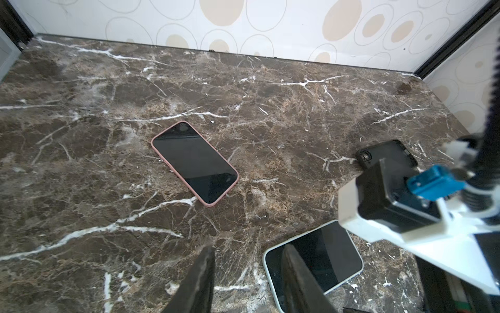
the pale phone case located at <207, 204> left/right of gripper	left
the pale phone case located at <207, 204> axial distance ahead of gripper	14.7 cm
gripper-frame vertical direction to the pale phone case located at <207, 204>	down
